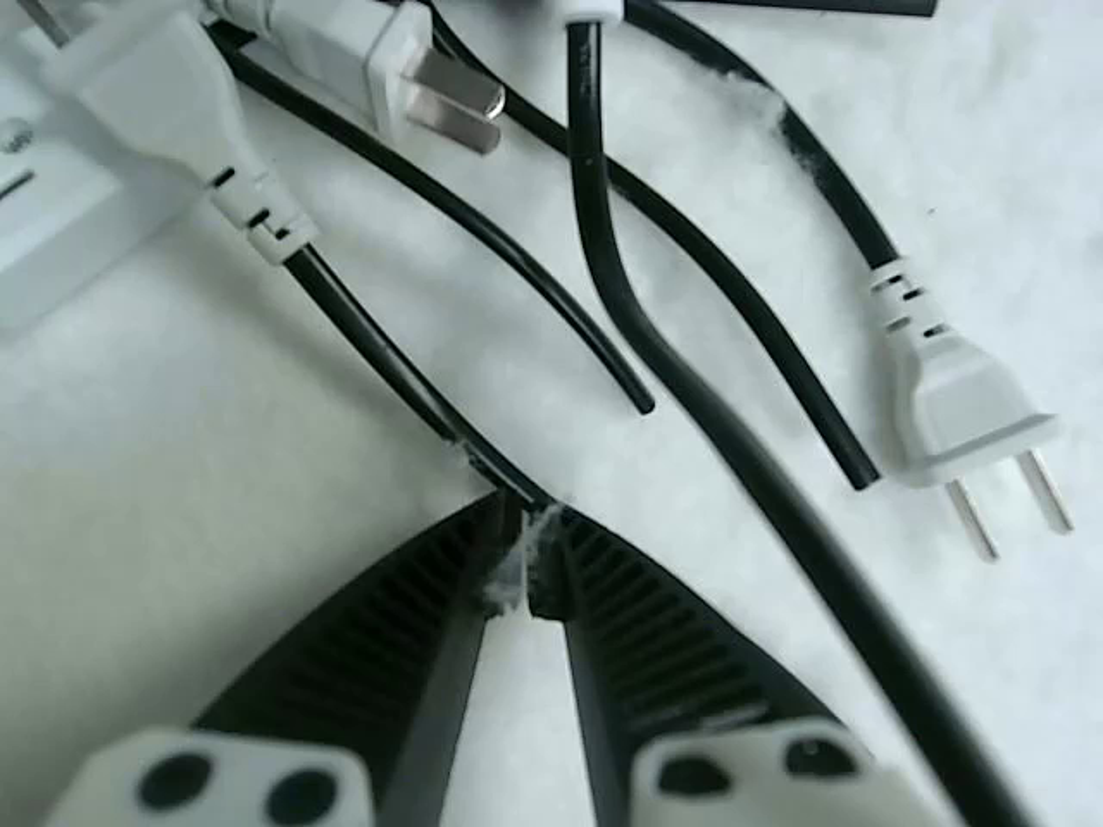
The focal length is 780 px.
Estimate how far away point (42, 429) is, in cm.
13.0
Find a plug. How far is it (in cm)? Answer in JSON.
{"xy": [967, 417], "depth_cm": 13.9}
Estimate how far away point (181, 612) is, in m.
0.129
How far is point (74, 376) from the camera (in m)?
0.131
